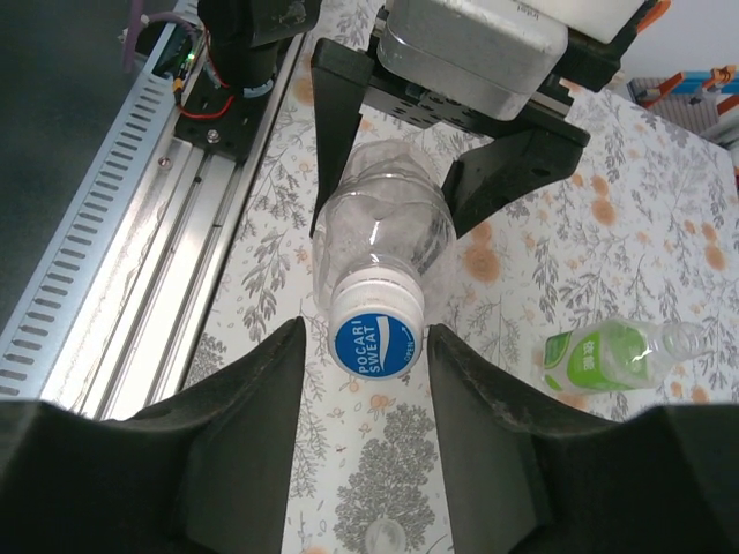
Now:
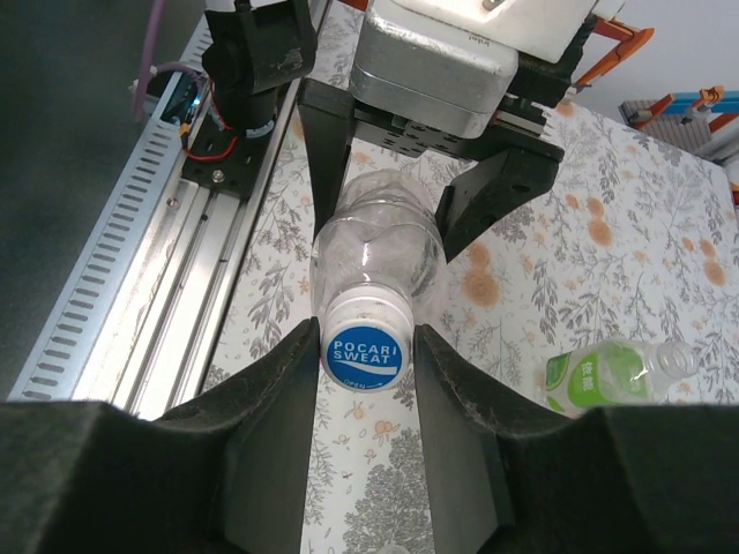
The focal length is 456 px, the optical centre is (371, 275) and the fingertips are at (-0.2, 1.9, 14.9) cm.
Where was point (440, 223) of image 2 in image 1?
[448, 200]
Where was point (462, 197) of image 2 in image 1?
[474, 175]
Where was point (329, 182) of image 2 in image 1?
[337, 152]
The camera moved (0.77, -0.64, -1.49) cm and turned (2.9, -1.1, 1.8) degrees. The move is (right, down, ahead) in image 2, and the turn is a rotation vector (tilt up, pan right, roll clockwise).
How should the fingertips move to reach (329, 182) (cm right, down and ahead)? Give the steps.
Match in image 1: (337, 152)
Lens distortion: small
With the camera's turn undone = (337, 152) rotated by (-2.9, 1.1, -1.8) degrees = (343, 178)
Shift in x = 343 - 329 = 14 px
Pixels from centre = 343 - 371 = -28 px
Depth = (focal length * move right - pixels from centre * move ahead) / shift = (456 * 0.77 - (-28) * (-1.49)) / 14 = (351.12 - 41.72) / 14 = 309.4 / 14 = 22.1 cm
Right of the camera = (x - centre x) * depth / focal length = (329 - 371) * 22.1 / 456 = -2.0 cm
Down from the camera = (y - centre y) * depth / focal length = (182 - 275) * 22.1 / 456 = -4.5 cm
Offset = (right, down, depth) - fingertips = (-2.0, -4.5, 22.1) - (-0.2, 1.9, 14.9) = (-1.8, -6.4, 7.2) cm
Between the fingers? no
